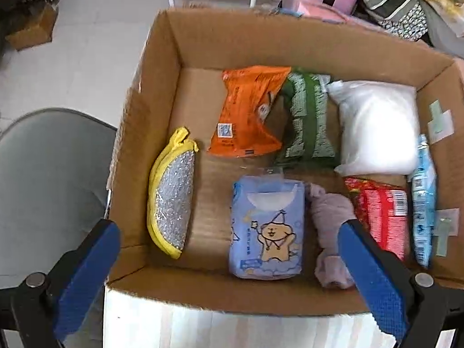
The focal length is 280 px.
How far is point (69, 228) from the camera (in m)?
0.253
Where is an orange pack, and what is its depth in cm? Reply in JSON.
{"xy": [248, 109], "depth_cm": 25.7}
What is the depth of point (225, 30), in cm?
25.3
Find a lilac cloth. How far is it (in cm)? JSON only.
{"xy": [331, 217], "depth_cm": 23.7}
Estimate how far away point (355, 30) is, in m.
0.228
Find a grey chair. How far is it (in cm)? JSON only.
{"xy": [41, 186], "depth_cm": 22.5}
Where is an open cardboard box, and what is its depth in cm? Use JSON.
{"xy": [153, 104], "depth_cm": 24.6}
